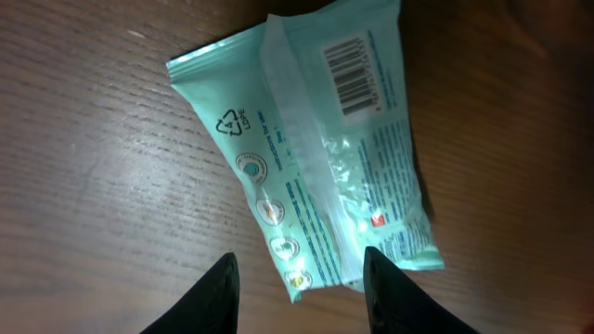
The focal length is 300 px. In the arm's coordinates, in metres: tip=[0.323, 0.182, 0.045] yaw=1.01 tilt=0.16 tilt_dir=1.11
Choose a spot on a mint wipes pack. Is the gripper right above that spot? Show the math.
Mint wipes pack: pixel (291, 87)
Going straight down, the gripper lands at: (283, 225)
Error right in the image ≈ 0.004 m
Error up in the image ≈ 0.053 m
Image right, in the arm's axes = (cos(yaw), sin(yaw)) = (cos(1.01), sin(1.01)) = (0.532, 0.847)
Image up, in the arm's axes = (-sin(yaw), cos(yaw)) = (-0.847, 0.532)
Move = error right × image right + error up × image up = 0.004 × (0.532, 0.847) + 0.053 × (-0.847, 0.532) = (-0.043, 0.032) m
Goal = tip + move = (0.323, 0.182) + (-0.043, 0.032) = (0.280, 0.214) m
Length of the move = √((-0.043)² + 0.032²) = 0.054 m
Lined up (within 0.02 m)? 0.054 ≥ 0.02, so no
